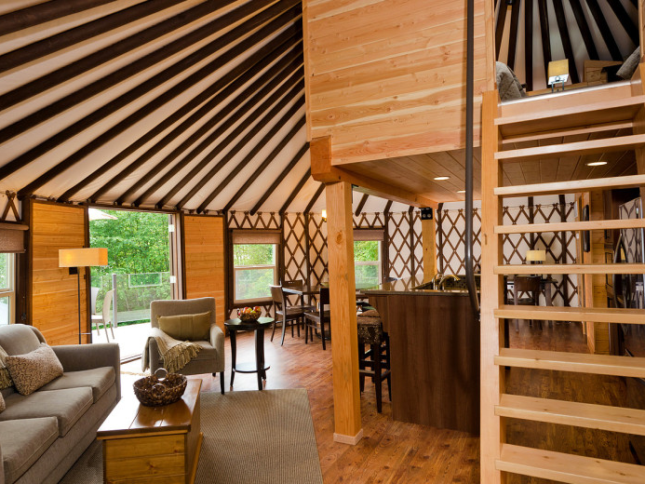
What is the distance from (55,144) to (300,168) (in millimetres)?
3755

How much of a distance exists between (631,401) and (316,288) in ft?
12.8

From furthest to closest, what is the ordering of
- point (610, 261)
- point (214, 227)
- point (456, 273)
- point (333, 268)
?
1. point (456, 273)
2. point (214, 227)
3. point (610, 261)
4. point (333, 268)

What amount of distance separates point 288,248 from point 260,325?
12.3ft

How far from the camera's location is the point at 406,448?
114 inches

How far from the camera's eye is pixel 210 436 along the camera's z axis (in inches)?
121

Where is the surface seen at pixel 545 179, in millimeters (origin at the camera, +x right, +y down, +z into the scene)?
(1918, -541, 3862)

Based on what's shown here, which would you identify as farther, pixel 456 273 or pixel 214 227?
pixel 456 273

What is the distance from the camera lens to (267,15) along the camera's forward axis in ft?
10.4

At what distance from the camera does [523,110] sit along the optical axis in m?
2.40

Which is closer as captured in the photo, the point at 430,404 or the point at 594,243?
the point at 430,404

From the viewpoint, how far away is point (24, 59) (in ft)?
7.75

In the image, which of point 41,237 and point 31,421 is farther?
point 41,237

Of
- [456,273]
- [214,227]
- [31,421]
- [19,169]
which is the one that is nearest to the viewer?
[31,421]

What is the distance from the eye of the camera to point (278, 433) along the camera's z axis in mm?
3107

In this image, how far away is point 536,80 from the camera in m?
5.40

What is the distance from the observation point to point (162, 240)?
10.4m

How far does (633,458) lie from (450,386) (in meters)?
1.08

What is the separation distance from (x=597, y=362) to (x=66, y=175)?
179 inches

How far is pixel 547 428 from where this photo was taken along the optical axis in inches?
124

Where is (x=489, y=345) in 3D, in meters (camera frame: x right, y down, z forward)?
(0.67, 0.42, 1.80)

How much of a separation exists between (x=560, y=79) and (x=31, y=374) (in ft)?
12.0

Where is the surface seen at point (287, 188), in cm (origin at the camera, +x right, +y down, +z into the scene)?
(-58, -87, 707)
